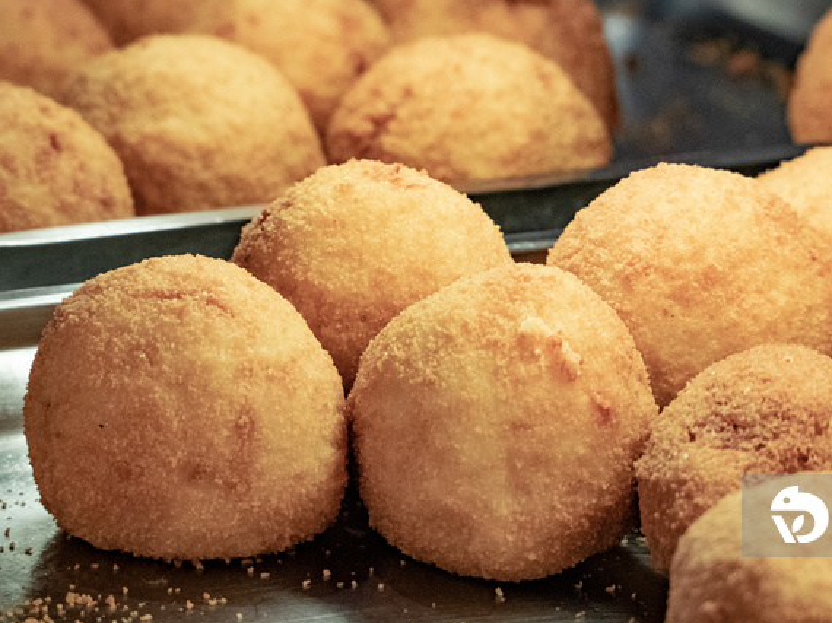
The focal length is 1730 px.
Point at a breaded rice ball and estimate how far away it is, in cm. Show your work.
Position in the image: (186, 416)
Edges: (40, 349), (343, 486)
Size in the image = √((343 − 40)² + (486 − 349)²) = 333 px
Actual size ≈ 8.4 cm
Depth = focal length × actual size ÷ size in the image = 1730 × 8.4 ÷ 333 = 43.6 cm
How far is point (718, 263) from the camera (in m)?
0.470
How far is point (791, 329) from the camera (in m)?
0.473
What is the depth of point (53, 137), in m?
0.557
